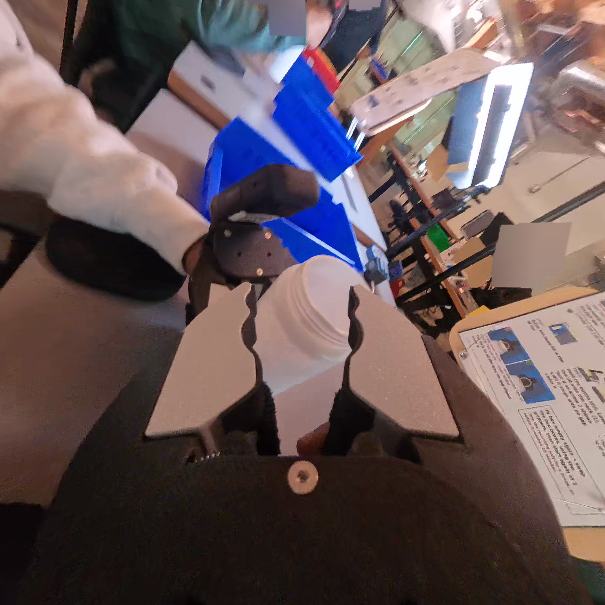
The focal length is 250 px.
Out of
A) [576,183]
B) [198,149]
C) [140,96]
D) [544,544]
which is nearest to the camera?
[544,544]

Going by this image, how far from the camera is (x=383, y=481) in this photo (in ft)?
0.163

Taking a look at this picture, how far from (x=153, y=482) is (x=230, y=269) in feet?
0.560

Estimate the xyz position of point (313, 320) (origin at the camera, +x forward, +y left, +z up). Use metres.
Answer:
(0.143, -0.006, -0.010)

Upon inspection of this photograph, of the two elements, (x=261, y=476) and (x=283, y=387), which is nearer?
(x=261, y=476)

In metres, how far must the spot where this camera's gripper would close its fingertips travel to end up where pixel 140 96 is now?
0.935

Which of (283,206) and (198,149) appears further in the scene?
(198,149)

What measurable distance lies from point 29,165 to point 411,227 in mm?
2553

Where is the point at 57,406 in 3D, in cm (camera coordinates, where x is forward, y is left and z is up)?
(19.2, 18.6, -7.9)

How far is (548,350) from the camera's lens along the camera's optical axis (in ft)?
1.334

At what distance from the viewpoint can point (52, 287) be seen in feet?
0.740

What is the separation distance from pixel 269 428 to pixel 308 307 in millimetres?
214

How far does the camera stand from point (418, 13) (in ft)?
15.604

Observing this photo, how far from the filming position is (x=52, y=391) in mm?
194

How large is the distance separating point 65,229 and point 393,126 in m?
5.660

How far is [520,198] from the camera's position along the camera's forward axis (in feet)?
14.679

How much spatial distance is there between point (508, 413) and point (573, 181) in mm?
5730

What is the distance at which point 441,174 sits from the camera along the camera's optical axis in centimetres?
247.1

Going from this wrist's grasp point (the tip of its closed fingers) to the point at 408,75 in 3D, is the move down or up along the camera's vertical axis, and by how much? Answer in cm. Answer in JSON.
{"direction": "up", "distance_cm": 89.0}

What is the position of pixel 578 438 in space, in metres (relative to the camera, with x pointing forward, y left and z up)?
(0.348, -0.379, -0.187)

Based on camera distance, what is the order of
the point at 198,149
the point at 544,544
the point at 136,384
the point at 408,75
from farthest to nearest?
the point at 408,75
the point at 198,149
the point at 136,384
the point at 544,544

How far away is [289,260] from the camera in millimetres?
250

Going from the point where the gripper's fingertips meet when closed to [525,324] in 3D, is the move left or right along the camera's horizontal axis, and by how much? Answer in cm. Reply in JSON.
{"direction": "right", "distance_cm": 38.8}

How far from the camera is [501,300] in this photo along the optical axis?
2.034 m

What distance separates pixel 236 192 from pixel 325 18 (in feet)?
2.543

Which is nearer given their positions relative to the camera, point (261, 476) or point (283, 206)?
point (261, 476)

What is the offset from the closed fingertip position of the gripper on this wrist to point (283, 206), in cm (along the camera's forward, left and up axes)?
(2.8, 1.1, 5.7)
